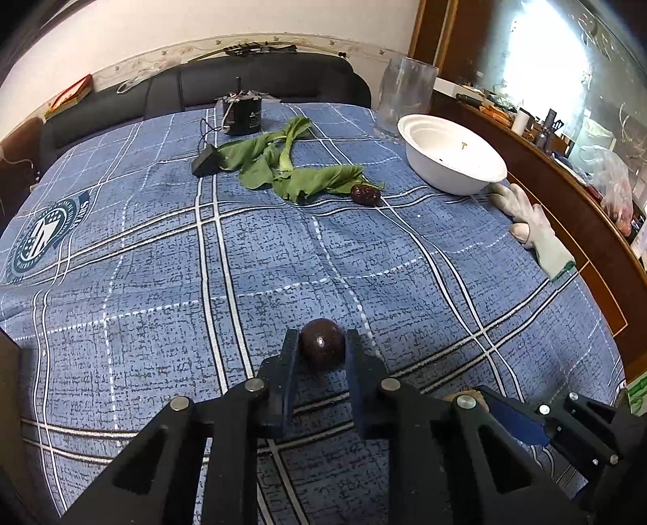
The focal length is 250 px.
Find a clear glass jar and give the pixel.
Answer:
[406,101]

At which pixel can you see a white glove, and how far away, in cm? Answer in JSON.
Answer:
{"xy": [534, 234], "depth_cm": 20.8}

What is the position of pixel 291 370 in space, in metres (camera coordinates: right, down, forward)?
(-0.011, 0.036, 0.086)

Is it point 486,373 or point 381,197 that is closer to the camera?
point 486,373

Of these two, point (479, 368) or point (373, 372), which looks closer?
point (373, 372)

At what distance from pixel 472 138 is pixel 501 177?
0.101 metres

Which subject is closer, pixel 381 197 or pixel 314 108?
pixel 381 197

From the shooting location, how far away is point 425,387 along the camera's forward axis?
0.120m

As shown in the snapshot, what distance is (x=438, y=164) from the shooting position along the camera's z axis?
0.221 meters

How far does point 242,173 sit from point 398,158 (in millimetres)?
195

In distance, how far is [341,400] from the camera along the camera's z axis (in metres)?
0.113

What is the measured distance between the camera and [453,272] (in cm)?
17.3

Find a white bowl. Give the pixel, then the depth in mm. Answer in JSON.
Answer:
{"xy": [452, 156], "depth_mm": 292}

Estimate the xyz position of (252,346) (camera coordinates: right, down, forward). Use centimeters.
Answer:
(-3.7, 3.9, 12.3)

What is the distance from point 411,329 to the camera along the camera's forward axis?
0.140 meters

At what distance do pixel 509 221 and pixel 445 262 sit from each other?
0.168 m

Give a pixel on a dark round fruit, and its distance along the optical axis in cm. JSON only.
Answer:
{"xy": [322, 347], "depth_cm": 11.1}

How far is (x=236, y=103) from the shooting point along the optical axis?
0.264 metres

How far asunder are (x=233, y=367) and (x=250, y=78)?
1163mm

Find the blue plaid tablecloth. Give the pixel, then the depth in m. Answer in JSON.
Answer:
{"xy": [283, 262], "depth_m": 0.158}

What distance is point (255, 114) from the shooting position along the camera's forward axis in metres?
0.289

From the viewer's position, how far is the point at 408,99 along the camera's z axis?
0.299 m

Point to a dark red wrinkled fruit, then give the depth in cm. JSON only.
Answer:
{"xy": [364, 195], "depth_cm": 21.0}
